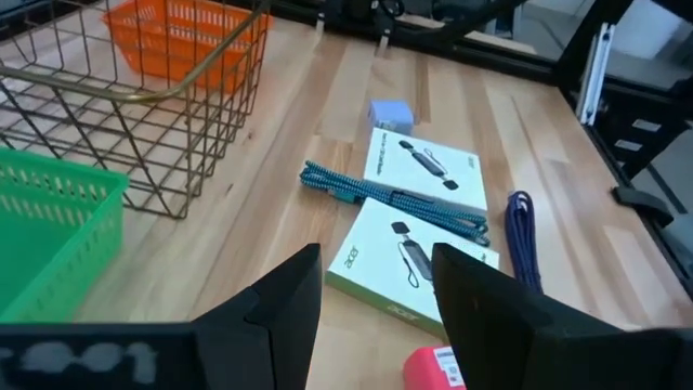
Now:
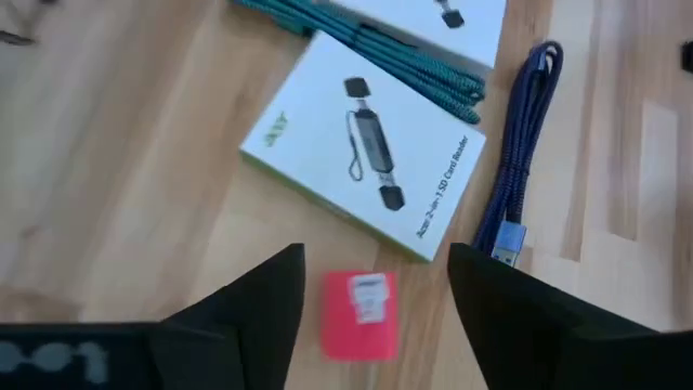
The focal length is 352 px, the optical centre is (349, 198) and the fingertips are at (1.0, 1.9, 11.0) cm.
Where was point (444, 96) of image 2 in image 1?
[461, 229]
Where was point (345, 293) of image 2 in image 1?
[432, 363]
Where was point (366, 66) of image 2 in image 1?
[403, 215]
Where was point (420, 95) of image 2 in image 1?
[444, 230]
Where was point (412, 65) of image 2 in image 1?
[433, 212]
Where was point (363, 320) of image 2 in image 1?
[453, 383]
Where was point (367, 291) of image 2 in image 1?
[448, 361]
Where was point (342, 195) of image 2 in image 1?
[407, 300]
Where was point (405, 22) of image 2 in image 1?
[419, 188]
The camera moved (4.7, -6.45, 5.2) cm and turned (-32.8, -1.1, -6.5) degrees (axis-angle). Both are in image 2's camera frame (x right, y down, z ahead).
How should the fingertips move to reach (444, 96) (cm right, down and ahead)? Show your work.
In image 1: (461, 229)
Lens distortion: small
Without the rotation = (461, 229) rotated by (32.8, 1.1, 6.5) degrees = (490, 28)
Parallax in y = 28 − 96 = -68 px
Pixels from centre = 28 − 198 = -170 px
Depth = (focal length × move down − pixels from centre × move ahead) / parallax = (352 × (-6.45) − (-170) × 5.2) / (-68) = (-2270.4 − (-884)) / (-68) = -1386.4 / (-68) = 20.4 cm
Right of the camera = (x − centre x) × depth / focal length = (444 − 349) × 20.4 / 352 = 5.5 cm
Down from the camera = (y − centre y) × depth / focal length = (96 − 198) × 20.4 / 352 = -5.9 cm
Offset = (right, down, depth) − fingertips = (5.5, -5.9, 20.4) − (1.0, 1.9, 11.0) = (4.5, -7.8, 9.4) cm
Would the fingertips close on that exact spot? no
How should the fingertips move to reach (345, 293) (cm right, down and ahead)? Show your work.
In image 1: (432, 363)
Lens distortion: small
Without the rotation = (432, 363) rotated by (32.8, 1.1, 6.5) degrees = (425, 159)
Parallax in y = 159 − 293 = -134 px
Pixels from centre = 159 − 198 = -39 px
Depth = (focal length × move down − pixels from centre × move ahead) / parallax = (352 × (-6.45) − (-39) × 5.2) / (-134) = (-2270.4 − (-202.8)) / (-134) = -2067.6 / (-134) = 15.4 cm
Right of the camera = (x − centre x) × depth / focal length = (345 − 349) × 15.4 / 352 = -0.2 cm
Down from the camera = (y − centre y) × depth / focal length = (293 − 198) × 15.4 / 352 = 4.2 cm
Offset = (right, down, depth) − fingertips = (-0.2, 4.2, 15.4) − (1.0, 1.9, 11.0) = (-1.2, 2.3, 4.4) cm
Would the fingertips close on that exact spot? no
